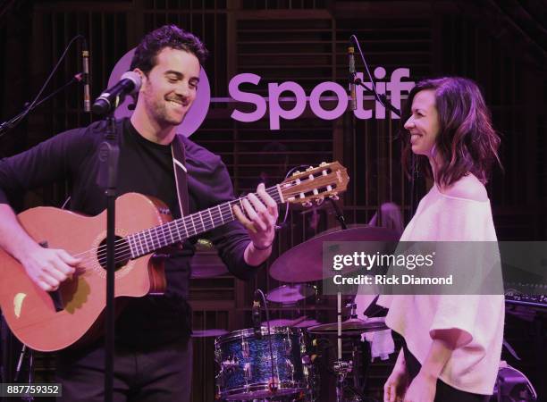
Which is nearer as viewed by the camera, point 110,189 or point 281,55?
point 110,189

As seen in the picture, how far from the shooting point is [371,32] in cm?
651

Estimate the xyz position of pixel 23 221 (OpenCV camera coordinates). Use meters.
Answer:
(-1.06, 0.09, 2.91)

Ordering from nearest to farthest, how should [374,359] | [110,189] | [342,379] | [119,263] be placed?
1. [110,189]
2. [119,263]
3. [342,379]
4. [374,359]

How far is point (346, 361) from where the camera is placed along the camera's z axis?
16.8 feet

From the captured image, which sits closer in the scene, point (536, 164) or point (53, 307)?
point (53, 307)

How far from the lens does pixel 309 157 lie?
21.1 feet

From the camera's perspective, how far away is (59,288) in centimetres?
274

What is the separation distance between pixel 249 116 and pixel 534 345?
3295 millimetres

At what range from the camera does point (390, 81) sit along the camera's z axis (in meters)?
6.34

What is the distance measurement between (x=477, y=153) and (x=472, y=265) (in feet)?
1.35

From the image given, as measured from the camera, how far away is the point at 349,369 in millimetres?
5020

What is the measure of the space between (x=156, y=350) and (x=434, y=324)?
41.7 inches

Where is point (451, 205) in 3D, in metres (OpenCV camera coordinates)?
(0.61, 0.02, 2.34)

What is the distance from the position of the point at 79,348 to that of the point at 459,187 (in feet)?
5.08

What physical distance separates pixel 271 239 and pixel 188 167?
19.8 inches

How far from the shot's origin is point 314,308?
627 cm

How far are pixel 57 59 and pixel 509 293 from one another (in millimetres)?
4473

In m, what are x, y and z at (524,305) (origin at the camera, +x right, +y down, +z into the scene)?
(1.69, 0.71, 4.63)

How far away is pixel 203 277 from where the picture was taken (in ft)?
18.9

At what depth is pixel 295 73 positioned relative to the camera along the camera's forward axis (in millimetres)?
6488

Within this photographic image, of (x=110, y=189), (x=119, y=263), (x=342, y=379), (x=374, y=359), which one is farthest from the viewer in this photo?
(x=374, y=359)

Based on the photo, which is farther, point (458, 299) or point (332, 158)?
point (332, 158)
